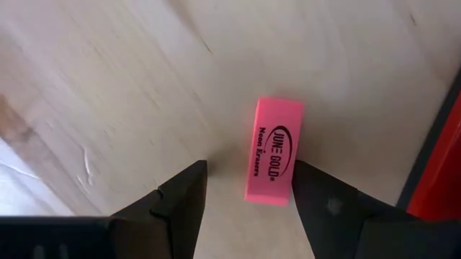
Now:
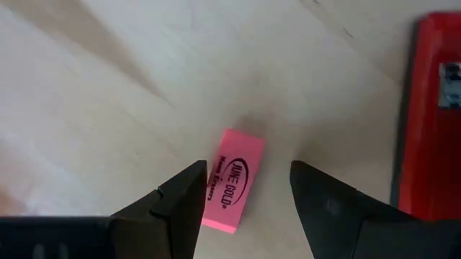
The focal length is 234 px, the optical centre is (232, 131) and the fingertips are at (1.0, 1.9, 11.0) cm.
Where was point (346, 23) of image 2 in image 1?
[417, 8]
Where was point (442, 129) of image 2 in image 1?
out of view
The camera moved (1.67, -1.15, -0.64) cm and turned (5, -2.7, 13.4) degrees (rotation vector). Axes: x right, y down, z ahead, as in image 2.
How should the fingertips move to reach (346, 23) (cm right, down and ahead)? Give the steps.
Same point in image 1: (417, 8)
Lens distortion: small
Corrected for the turn = (417, 8) rotated by (-5, 2.7, -13.4) degrees = (394, -10)
Shift in x = 394 − 346 = 48 px
Pixels from centre = 394 − 232 = 162 px
Depth = (focal length × move right − pixels from centre × move ahead) ÷ shift = (234 × 1.67 − 162 × (-0.64)) ÷ 48 = (390.78 − (-103.68)) ÷ 48 = 494.46 ÷ 48 = 10.3 cm
Right of the camera = (x − centre x) × depth ÷ focal length = (346 − 232) × 10.3 ÷ 234 = 5.0 cm
Down from the camera = (y − centre y) × depth ÷ focal length = (23 − 131) × 10.3 ÷ 234 = -4.8 cm
From the fingertips = (right, down, depth) − fingertips = (5.0, -4.8, 10.3) − (1.0, 1.9, 11.0) = (4.0, -6.7, -0.7) cm
Would the fingertips close on that exact spot? no
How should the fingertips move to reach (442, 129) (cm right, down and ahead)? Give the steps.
Same point in image 1: out of view, so can't triangulate
Estimated depth ≈ 9.6 cm
Right of the camera = (x − centre x) × depth ÷ focal length = (442 − 232) × 9.6 ÷ 234 = 8.6 cm
Down from the camera = (y − centre y) × depth ÷ focal length = (129 − 131) × 9.6 ÷ 234 = -0.1 cm
From the fingertips = (right, down, depth) − fingertips = (8.6, -0.1, 9.6) − (1.0, 1.9, 11.0) = (7.6, -2.0, -1.4) cm
Would the fingertips close on that exact spot? no
